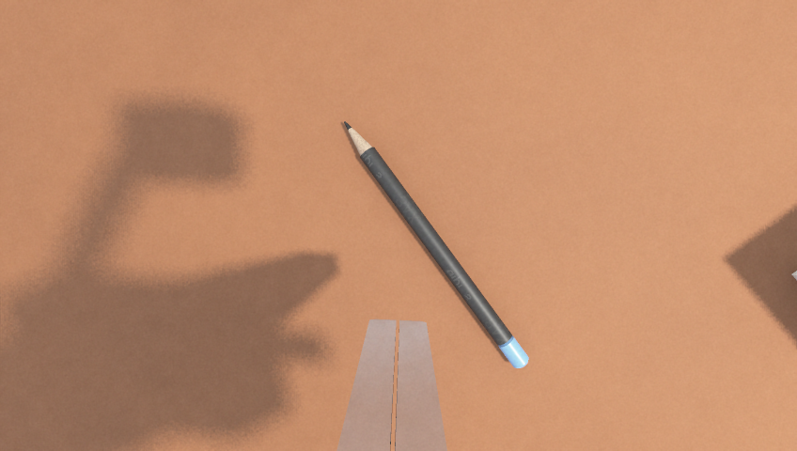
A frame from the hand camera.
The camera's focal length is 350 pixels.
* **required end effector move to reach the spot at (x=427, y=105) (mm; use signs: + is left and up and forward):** -10, 42, 80
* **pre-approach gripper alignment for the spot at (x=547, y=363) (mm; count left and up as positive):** -59, -51
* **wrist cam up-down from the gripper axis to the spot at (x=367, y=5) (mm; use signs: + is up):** 78
